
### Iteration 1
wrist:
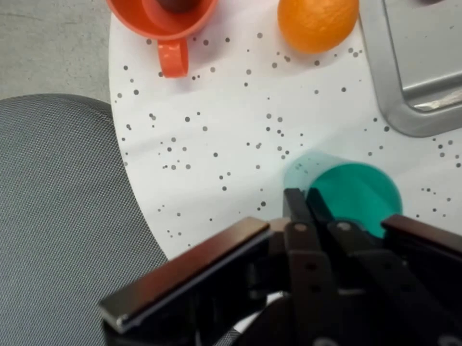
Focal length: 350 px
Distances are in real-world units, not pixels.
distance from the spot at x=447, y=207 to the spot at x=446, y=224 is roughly 12 millimetres

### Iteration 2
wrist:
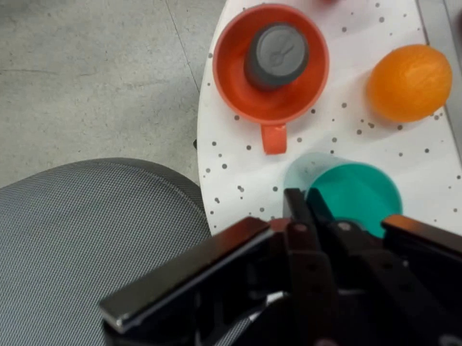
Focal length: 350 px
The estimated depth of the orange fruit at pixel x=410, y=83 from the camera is 178 millimetres.
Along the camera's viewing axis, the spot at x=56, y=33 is 771 millimetres out.
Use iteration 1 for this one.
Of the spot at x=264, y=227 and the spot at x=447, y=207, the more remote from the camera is the spot at x=447, y=207.
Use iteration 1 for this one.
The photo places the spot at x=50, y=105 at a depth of 337 millimetres.
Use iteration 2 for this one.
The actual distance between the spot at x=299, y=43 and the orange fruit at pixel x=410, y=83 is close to 66 millimetres.
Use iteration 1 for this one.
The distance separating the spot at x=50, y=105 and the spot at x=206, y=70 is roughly 193 millimetres.
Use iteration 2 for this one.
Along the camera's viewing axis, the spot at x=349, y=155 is 222 millimetres out.
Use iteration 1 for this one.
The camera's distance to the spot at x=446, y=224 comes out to 227 millimetres.
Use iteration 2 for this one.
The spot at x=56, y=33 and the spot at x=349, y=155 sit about 764 millimetres from each other.
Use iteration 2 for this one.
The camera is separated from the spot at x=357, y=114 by 218 millimetres.
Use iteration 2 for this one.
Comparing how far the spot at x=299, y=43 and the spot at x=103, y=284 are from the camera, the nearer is the spot at x=299, y=43.
